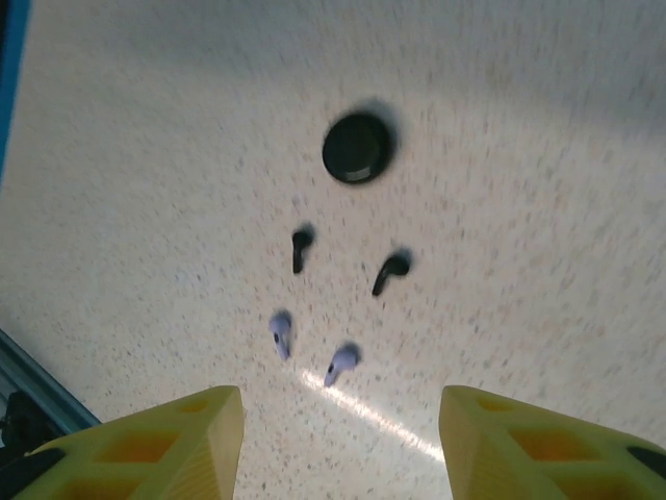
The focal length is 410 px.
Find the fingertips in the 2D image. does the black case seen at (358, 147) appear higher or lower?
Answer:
Higher
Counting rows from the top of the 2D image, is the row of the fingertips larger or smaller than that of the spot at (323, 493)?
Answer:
Smaller
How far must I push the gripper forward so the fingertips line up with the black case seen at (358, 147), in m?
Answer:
0.193
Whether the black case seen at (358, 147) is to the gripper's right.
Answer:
Yes
